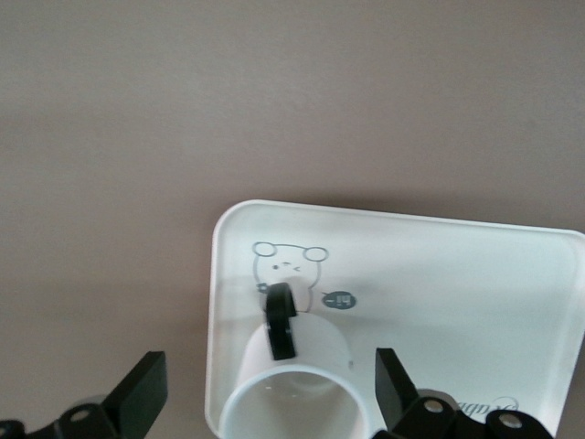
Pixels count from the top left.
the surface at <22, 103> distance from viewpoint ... 26.3 cm
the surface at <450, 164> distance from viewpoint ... 27.2 cm
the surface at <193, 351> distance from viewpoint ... 30.4 cm
